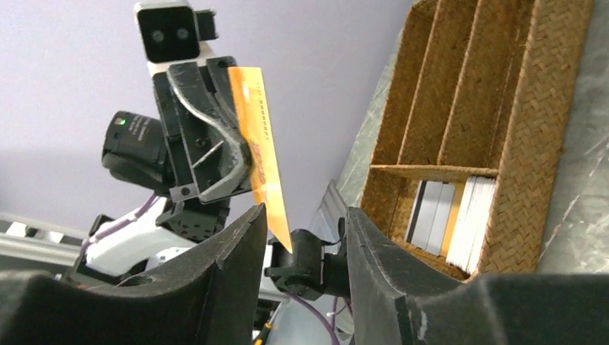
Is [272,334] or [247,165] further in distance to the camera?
[272,334]

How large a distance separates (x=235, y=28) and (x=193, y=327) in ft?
2.26

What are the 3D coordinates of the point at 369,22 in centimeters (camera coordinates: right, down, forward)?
(12.7, -29.5, 70.7)

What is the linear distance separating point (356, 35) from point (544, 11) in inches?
17.66

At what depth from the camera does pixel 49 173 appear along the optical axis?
0.73m

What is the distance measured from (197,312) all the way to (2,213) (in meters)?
0.91

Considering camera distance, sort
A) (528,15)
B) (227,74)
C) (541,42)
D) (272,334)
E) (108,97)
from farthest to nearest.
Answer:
(272,334) → (108,97) → (528,15) → (541,42) → (227,74)

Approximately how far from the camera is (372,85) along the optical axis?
755 mm

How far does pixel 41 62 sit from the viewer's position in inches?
25.80

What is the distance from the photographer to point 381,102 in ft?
2.32

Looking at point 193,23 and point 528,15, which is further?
point 528,15

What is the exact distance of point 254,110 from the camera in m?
0.17

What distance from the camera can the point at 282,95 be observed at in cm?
73.8

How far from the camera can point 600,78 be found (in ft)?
0.96

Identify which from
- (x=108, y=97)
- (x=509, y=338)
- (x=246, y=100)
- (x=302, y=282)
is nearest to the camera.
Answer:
(x=509, y=338)

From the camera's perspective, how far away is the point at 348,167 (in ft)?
2.53

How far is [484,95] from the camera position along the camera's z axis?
38.2 cm

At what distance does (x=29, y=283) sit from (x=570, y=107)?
0.39m

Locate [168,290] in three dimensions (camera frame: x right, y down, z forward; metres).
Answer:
(-0.023, 0.020, 0.062)

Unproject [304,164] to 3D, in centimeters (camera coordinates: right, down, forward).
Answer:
(0.0, -1.7, 80.5)

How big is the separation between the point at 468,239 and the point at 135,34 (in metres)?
0.64

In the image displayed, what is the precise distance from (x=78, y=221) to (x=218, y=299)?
32.97 inches

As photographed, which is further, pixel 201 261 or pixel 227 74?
pixel 227 74
